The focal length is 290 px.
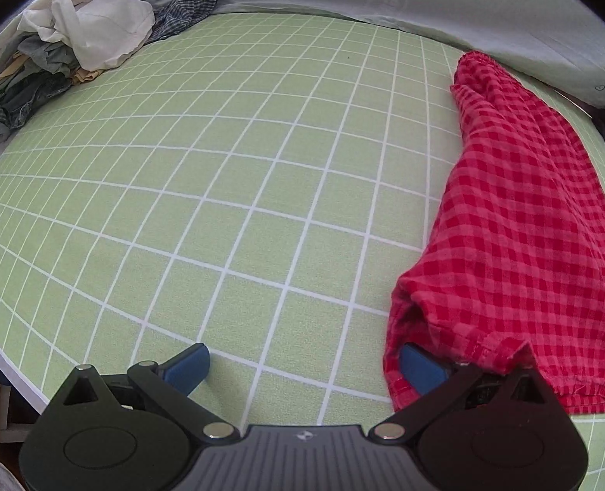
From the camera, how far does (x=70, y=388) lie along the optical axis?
0.06 m

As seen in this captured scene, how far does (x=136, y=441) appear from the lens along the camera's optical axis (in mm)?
45

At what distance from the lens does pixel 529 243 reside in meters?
0.14

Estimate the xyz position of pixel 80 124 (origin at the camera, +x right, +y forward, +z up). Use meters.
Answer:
(-0.282, 0.264, 0.166)

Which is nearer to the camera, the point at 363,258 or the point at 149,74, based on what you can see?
the point at 363,258

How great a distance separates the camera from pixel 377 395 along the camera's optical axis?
0.13 m

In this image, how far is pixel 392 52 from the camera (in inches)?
12.57

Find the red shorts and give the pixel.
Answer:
(529, 236)

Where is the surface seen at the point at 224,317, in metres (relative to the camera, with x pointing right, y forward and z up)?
(-0.043, 0.151, -0.039)

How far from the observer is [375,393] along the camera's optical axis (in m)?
0.13

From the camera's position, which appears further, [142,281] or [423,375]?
[142,281]

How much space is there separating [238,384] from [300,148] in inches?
6.67

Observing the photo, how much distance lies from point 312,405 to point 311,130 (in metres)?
0.20

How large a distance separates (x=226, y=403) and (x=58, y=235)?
0.20m

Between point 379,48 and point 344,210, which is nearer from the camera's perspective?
point 344,210

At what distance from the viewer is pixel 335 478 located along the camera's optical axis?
0.04 metres

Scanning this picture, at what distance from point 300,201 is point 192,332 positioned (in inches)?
4.16

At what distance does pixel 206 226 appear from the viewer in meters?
0.18

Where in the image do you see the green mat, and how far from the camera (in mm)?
(226, 190), 194 mm
